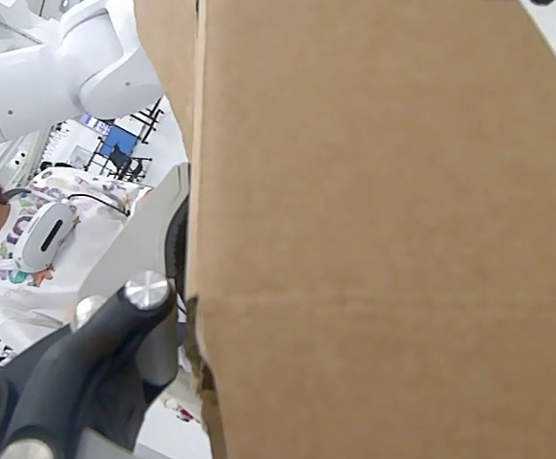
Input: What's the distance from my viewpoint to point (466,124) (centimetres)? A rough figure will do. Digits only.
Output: 9
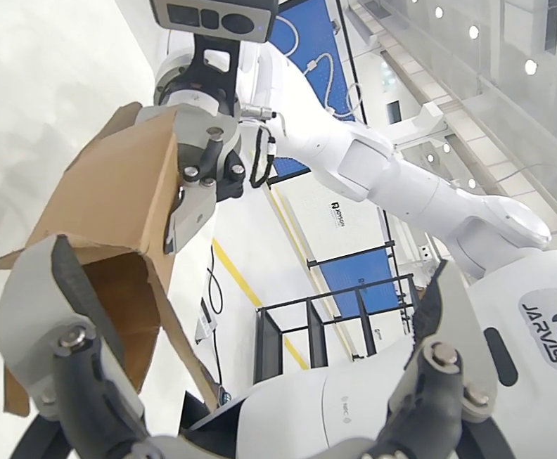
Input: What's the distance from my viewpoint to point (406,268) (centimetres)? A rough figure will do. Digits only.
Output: 424
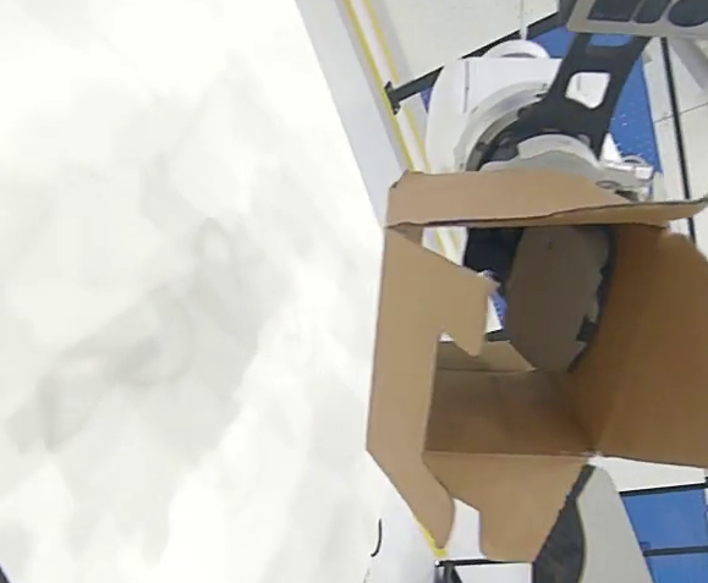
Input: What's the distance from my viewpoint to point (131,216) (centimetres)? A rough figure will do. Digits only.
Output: 35
